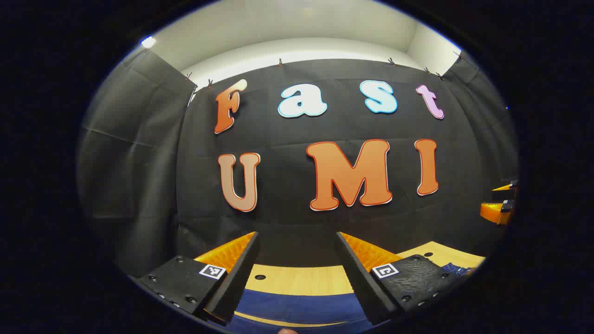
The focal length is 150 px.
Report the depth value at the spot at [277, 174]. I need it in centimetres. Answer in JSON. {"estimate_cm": 60.6}
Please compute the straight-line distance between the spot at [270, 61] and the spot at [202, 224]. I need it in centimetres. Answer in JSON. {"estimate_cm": 113.6}
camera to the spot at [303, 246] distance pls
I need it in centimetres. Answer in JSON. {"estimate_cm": 59.3}
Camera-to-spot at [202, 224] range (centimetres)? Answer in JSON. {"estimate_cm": 62.7}
